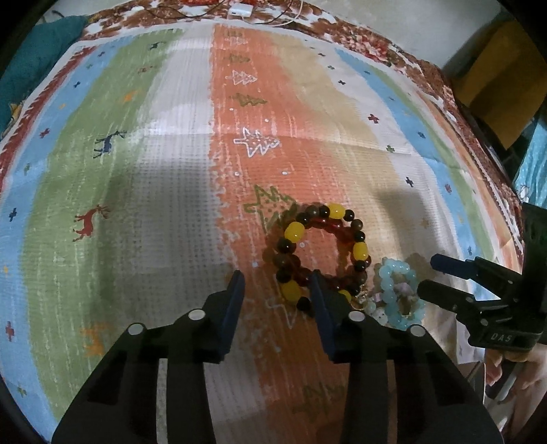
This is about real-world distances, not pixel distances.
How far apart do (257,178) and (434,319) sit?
22.6 cm

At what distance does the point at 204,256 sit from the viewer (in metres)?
0.128

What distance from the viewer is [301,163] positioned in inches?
7.24

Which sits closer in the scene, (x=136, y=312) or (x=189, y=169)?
(x=136, y=312)

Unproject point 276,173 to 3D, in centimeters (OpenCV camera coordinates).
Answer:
(0.0, -4.4, 17.1)

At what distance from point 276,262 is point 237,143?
0.356 feet

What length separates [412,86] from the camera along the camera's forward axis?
0.524 m

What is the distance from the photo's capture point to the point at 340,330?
7.2cm

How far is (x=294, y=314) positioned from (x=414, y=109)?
1.807ft

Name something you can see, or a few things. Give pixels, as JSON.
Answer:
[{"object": "red-and-yellow bead bracelet", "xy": [321, 252]}]

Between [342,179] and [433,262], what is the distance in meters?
0.138

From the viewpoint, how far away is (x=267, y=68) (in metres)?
0.251

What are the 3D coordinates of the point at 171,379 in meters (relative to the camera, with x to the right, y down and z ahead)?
(-0.031, 0.045, 0.043)

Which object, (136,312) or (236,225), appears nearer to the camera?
(136,312)

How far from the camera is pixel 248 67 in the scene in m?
0.239

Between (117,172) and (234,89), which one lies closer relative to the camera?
(117,172)

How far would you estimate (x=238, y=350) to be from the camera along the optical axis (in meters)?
0.108

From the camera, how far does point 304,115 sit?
0.219 metres
